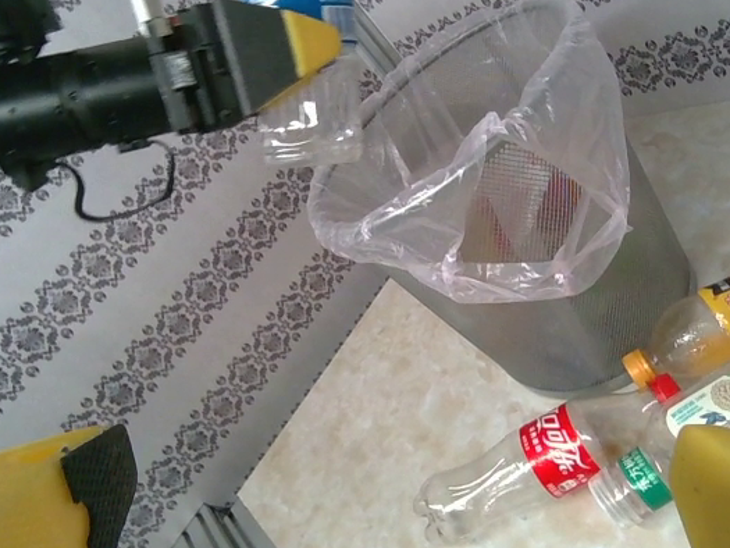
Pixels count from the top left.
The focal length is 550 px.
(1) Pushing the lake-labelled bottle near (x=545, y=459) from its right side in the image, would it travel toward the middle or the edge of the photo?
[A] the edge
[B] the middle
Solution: [B] the middle
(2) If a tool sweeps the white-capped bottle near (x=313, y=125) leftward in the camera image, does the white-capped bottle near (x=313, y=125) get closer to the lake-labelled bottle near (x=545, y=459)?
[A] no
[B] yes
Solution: [A] no
